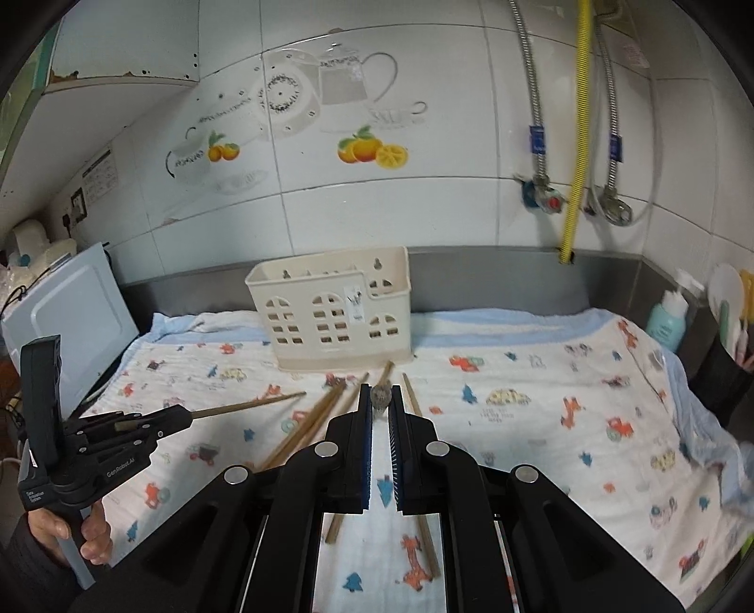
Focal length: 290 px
object width the cream slotted plastic holder ... 0.185m
measured distance the yellow hose seen at 579,186 to the cream slotted plastic holder seen at 336,309 ... 0.400m
depth reading for the cloth seen at 582,399 ... 0.283m
